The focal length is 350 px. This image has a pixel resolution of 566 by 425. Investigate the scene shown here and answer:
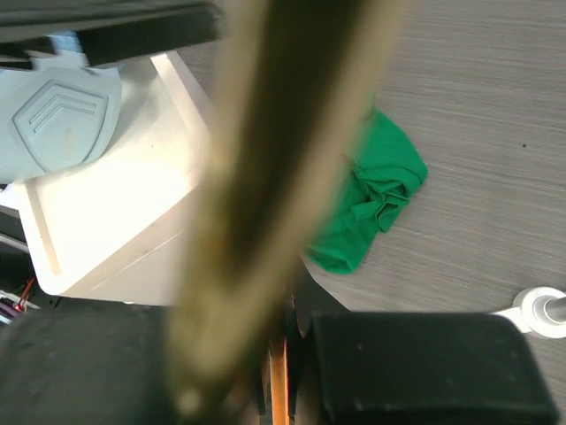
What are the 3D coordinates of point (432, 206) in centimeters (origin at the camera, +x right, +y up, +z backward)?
(20.5, 0.8, -48.0)

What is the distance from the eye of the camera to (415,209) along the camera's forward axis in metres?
0.48

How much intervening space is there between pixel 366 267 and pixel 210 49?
501 mm

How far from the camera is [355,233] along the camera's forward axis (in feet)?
1.56

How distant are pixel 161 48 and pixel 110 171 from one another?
178 mm

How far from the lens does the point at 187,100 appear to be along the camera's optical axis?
0.904 ft

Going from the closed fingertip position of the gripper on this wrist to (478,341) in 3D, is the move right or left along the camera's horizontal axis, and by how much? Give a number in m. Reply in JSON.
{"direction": "right", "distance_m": 0.021}

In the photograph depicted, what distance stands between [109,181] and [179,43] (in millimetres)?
183

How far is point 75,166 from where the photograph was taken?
329mm

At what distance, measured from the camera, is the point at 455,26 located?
21.93 inches

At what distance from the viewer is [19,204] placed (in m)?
0.32

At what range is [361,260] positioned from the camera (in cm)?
48.0

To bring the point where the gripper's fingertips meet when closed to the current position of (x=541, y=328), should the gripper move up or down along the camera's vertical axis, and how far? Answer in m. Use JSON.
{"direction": "down", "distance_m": 0.112}

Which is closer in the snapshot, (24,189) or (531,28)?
(24,189)

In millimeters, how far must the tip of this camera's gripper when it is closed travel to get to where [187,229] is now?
172

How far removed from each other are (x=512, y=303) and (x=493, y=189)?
15.1cm

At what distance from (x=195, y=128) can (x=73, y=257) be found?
15.6cm

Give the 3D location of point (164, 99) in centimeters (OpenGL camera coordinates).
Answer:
(-11.4, 10.7, -32.8)

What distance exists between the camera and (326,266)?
1.536ft

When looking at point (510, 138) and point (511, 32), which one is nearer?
point (510, 138)

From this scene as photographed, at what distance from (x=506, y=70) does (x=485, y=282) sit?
0.32 m

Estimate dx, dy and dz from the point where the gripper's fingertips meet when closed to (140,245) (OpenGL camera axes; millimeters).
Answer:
(-115, -9, -132)

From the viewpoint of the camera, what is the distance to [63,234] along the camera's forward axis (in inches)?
12.12

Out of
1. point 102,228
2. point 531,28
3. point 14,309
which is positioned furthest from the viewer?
point 14,309

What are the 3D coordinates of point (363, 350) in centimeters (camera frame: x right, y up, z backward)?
(0.7, -1.3, -3.2)

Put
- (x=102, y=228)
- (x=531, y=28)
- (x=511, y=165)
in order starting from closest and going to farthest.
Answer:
1. (x=102, y=228)
2. (x=511, y=165)
3. (x=531, y=28)

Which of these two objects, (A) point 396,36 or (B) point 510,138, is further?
(A) point 396,36
